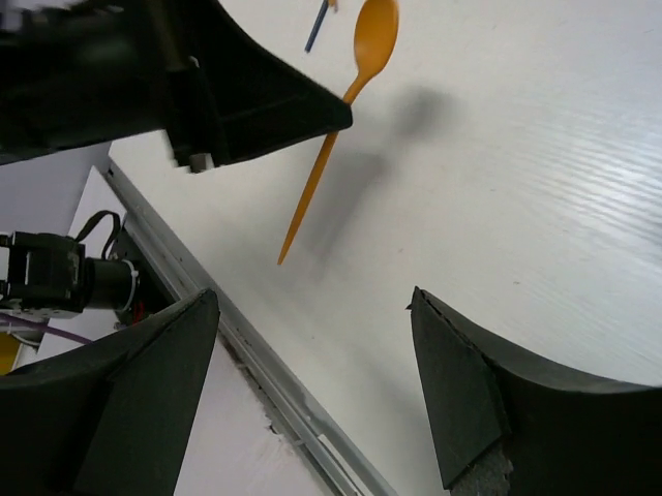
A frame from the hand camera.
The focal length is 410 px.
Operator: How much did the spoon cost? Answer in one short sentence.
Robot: The photo can't show what the spoon cost.
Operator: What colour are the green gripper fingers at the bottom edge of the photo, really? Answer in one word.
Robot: Black
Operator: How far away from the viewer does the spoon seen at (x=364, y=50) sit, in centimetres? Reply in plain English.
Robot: That's 23 cm.
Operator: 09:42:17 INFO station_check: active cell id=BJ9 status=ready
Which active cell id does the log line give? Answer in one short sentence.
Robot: The active cell id is BJ9.
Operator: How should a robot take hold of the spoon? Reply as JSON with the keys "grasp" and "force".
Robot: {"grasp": "close the fingers around the thin handle", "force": "gentle but firm enough to stop it slipping"}
